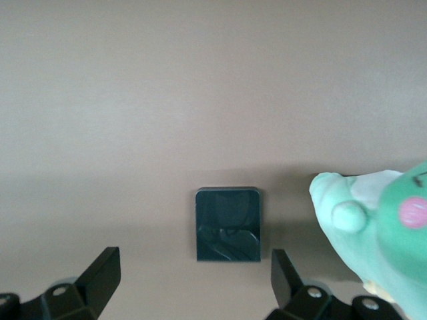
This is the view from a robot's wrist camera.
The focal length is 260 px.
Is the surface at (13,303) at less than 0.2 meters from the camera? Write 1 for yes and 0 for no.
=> 1
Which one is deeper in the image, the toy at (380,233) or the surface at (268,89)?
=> The surface at (268,89) is further away.
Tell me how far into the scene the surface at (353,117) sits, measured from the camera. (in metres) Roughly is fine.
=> Somewhere near 0.28 meters.
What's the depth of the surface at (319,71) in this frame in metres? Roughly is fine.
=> The camera is 0.28 meters from the surface at (319,71).
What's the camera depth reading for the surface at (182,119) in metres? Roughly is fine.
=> Roughly 0.29 meters.
